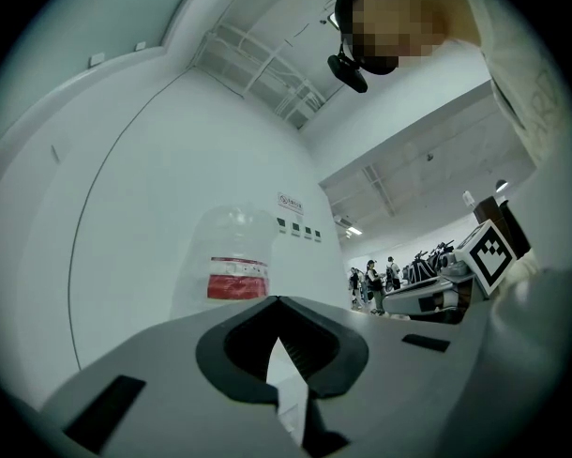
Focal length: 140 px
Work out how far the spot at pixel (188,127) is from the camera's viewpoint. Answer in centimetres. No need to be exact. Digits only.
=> 63
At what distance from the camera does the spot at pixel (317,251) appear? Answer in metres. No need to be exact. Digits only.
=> 1.09
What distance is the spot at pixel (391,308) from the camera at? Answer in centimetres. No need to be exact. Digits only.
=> 14
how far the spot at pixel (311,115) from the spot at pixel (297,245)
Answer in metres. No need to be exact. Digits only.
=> 2.13
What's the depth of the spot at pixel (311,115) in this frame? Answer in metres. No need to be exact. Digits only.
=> 1.86
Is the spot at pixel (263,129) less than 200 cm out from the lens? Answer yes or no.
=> yes
